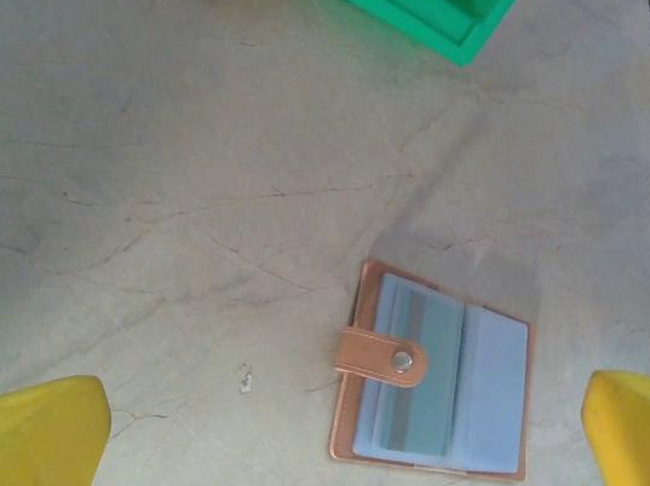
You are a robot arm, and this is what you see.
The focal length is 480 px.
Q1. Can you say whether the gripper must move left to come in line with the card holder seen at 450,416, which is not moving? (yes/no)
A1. No

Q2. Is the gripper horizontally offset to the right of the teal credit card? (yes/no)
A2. No

